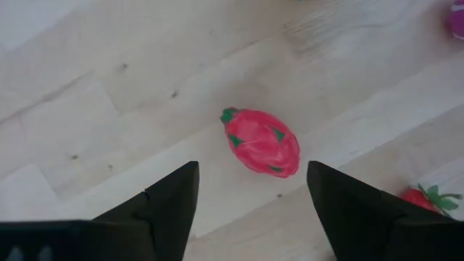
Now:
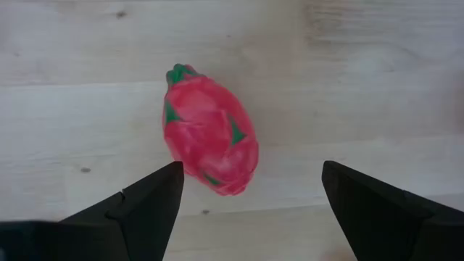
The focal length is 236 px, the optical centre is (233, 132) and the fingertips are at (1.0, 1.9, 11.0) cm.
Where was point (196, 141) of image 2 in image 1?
[258, 150]
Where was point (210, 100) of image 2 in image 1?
[254, 122]
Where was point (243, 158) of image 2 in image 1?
[289, 148]
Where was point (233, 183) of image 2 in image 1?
[289, 165]
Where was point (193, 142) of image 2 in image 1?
[257, 151]
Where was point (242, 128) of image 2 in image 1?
[280, 130]
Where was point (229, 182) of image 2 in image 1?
[286, 165]
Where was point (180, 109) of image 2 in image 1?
[239, 135]
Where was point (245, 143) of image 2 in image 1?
[287, 138]
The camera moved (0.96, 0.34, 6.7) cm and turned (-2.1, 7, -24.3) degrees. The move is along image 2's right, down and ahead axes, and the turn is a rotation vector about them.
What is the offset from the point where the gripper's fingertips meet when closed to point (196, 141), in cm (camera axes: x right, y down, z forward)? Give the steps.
Match in image 1: (258, 150)
Lens distortion: small
Corrected for the turn = (258, 150) rotated by (2.1, -7, 24.3) degrees = (222, 144)
Shift in x = 222 - 196 = 26 px
Pixels from centre = 222 - 233 = -11 px
Depth = (focal length × move right - pixels from centre × move ahead) / shift = (236 × 0.96 - (-11) × 6.7) / 26 = (226.56 - (-73.7)) / 26 = 300.26 / 26 = 11.5 cm
Right of the camera = (x - centre x) × depth / focal length = (196 - 233) × 11.5 / 236 = -1.8 cm
Down from the camera = (y - centre y) × depth / focal length = (141 - 132) × 11.5 / 236 = 0.4 cm
From the fingertips = (right, down, depth) - fingertips = (-1.8, 0.4, 11.5) - (1.0, 1.9, 11.0) = (-2.8, -1.5, 0.5) cm
Would closing now pinch that exact spot? maybe
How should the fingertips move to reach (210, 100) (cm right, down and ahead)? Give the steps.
Match in image 1: (254, 122)
Lens distortion: small
Corrected for the turn = (254, 122) rotated by (2.1, -7, 24.3) degrees = (230, 117)
Shift in x = 230 - 210 = 20 px
Pixels from centre = 230 - 233 = -3 px
Depth = (focal length × move right - pixels from centre × move ahead) / shift = (236 × 0.96 - (-3) × 6.7) / 20 = (226.56 - (-20.1)) / 20 = 246.66 / 20 = 12.3 cm
Right of the camera = (x - centre x) × depth / focal length = (210 - 233) × 12.3 / 236 = -1.2 cm
Down from the camera = (y - centre y) × depth / focal length = (100 - 132) × 12.3 / 236 = -1.7 cm
From the fingertips = (right, down, depth) - fingertips = (-1.2, -1.7, 12.3) - (1.0, 1.9, 11.0) = (-2.2, -3.6, 1.3) cm
Would closing now pinch that exact spot? no
